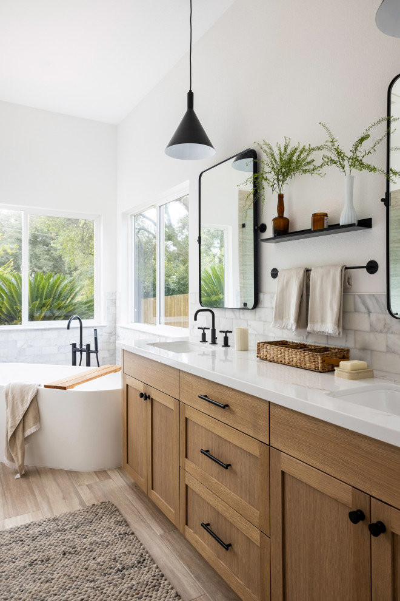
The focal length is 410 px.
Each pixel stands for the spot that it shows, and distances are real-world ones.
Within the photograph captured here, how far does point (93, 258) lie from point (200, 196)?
6.86 ft

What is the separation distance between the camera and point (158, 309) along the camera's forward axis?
390 cm

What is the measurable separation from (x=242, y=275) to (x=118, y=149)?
2.85 metres

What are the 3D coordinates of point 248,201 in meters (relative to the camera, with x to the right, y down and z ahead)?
(0.29, -0.59, 2.41)

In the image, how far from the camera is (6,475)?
279cm

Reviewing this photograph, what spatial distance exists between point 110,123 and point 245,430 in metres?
4.10

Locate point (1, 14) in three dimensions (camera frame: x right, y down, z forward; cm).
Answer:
(-134, -193, 274)

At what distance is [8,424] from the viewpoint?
2.80m

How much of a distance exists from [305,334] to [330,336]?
0.52 ft

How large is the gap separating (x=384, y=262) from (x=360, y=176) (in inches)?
15.4

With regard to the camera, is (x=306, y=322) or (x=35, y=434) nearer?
(x=306, y=322)

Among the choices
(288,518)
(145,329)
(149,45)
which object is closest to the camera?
(288,518)

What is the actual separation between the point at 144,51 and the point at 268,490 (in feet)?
10.6

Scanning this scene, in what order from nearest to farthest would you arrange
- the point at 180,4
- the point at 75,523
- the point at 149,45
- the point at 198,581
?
the point at 198,581, the point at 75,523, the point at 180,4, the point at 149,45

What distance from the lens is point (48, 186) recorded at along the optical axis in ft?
13.8

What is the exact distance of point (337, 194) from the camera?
1864 mm

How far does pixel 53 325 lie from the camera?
4.31 meters

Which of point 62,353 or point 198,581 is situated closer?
point 198,581

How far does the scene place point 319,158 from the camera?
1.95m

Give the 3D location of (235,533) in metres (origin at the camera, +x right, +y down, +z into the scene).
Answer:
(0.14, 0.89, 1.55)

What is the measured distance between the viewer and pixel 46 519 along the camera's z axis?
2225mm

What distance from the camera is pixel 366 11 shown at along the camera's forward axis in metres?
1.71

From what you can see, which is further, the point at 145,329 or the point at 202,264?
the point at 145,329
